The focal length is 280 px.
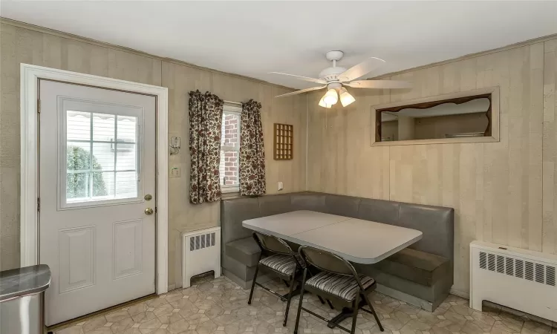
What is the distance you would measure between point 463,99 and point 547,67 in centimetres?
64

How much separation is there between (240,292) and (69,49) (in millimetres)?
2802

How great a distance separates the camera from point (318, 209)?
3.92 meters

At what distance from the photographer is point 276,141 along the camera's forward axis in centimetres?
408

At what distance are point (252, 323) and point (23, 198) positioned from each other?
2110 mm

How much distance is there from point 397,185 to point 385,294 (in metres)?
1.24

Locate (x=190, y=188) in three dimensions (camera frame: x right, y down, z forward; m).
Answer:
(-0.99, 0.24, 3.13)

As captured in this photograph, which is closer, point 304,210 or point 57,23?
point 57,23

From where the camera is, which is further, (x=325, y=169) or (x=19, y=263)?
(x=325, y=169)

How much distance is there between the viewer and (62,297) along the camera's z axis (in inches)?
94.3

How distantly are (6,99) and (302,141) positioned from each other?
3.39m

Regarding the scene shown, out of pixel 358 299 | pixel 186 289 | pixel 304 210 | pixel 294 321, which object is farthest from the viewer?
pixel 304 210

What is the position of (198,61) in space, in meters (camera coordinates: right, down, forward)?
(-0.87, -1.15, 3.04)

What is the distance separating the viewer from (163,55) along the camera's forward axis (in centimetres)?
286

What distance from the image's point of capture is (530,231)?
2498mm

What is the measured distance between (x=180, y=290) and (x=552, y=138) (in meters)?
3.82

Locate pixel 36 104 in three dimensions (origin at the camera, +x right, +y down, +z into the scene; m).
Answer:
(-1.94, -0.50, 2.24)

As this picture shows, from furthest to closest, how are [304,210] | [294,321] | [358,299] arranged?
[304,210], [294,321], [358,299]

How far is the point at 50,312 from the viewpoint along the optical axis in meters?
2.34

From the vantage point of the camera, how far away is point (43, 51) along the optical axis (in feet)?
7.48

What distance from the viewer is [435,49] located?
2.66 meters

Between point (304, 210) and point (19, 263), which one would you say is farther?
point (304, 210)

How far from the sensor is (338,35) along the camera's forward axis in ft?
7.76
